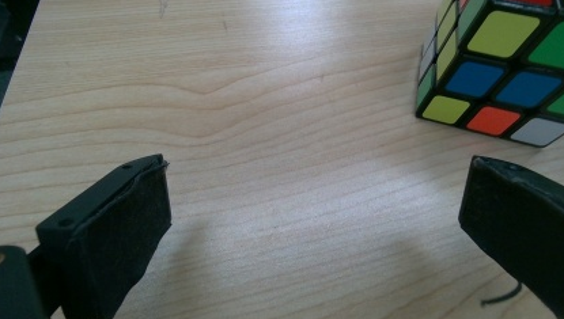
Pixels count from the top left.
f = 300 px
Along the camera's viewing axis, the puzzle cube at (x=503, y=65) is 10.0 cm out.
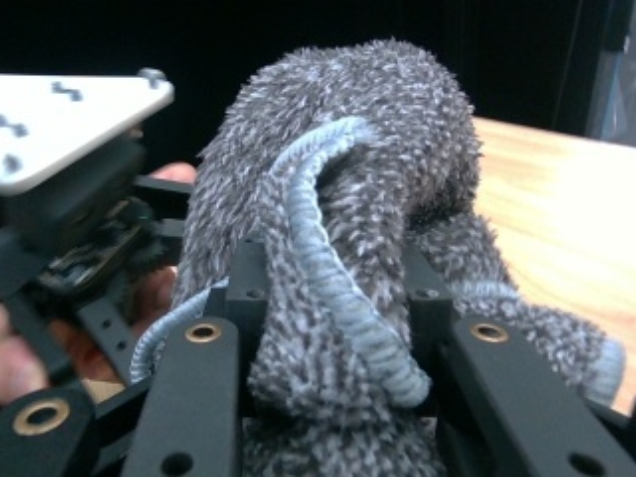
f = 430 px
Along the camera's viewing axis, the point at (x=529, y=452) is 5.0 cm out.
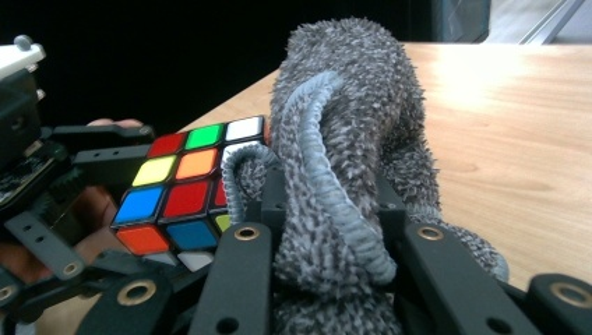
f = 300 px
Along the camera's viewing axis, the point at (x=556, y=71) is 32.3 cm out.
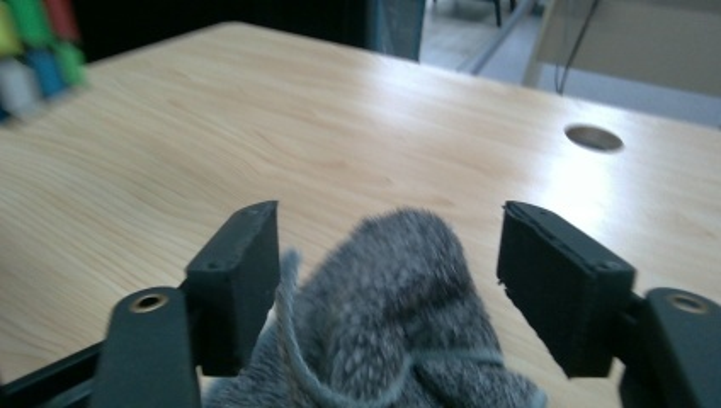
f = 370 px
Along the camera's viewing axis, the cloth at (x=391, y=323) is 13.9 cm out.
